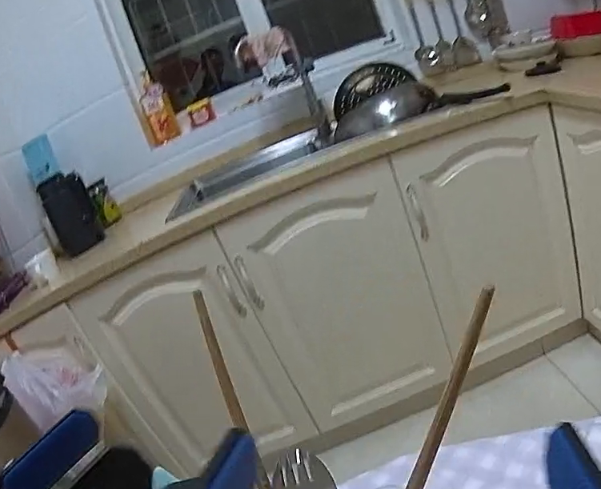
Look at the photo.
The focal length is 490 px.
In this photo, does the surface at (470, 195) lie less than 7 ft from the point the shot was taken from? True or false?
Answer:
true
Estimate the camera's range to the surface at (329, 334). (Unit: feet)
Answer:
roughly 4.0 ft
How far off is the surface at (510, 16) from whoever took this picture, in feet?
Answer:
roughly 5.0 ft
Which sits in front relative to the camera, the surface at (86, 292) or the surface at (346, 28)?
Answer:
the surface at (86, 292)
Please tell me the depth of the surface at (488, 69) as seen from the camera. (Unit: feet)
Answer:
roughly 5.1 ft
